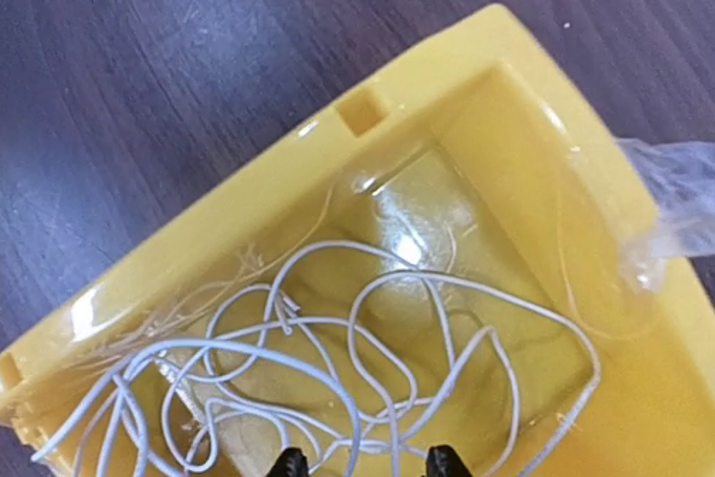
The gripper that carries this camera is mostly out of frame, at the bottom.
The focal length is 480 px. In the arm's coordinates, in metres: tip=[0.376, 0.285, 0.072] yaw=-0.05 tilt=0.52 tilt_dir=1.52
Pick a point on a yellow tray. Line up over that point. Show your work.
Yellow tray: pixel (512, 155)
Spot straight below the gripper: (367, 397)
Error right in the image ≈ 0.033 m
Error up in the image ≈ 0.068 m
Image right, in the arm's axes = (cos(yaw), sin(yaw)) = (cos(-0.05), sin(-0.05)) = (0.999, -0.050)
Image up, in the arm's axes = (-sin(yaw), cos(yaw)) = (0.050, 0.999)
Move = error right × image right + error up × image up = 0.033 × (0.999, -0.050) + 0.068 × (0.050, 0.999) = (0.036, 0.066) m
Target = tip + move = (0.376, 0.285) + (0.036, 0.066) = (0.412, 0.351) m
Distance to move = √(0.036² + 0.066²) = 0.075 m
Lined up before moving (within 0.02 m)? 0.075 ≥ 0.02, so no
